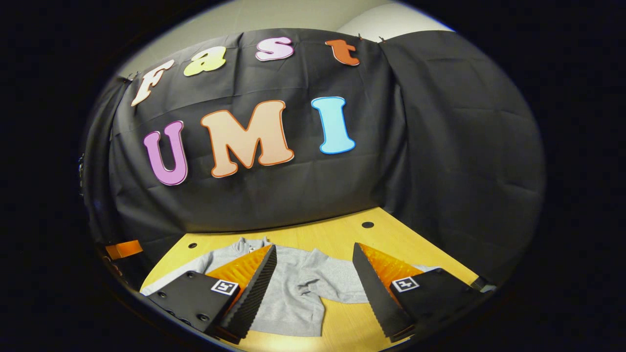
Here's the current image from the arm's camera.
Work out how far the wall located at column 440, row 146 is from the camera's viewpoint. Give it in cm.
about 63.6 centimetres

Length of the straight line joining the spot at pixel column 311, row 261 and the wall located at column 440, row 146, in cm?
about 88.7 centimetres

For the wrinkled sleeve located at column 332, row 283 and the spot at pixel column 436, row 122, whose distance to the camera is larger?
the spot at pixel column 436, row 122

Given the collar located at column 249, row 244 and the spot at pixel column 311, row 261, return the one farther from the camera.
the collar located at column 249, row 244

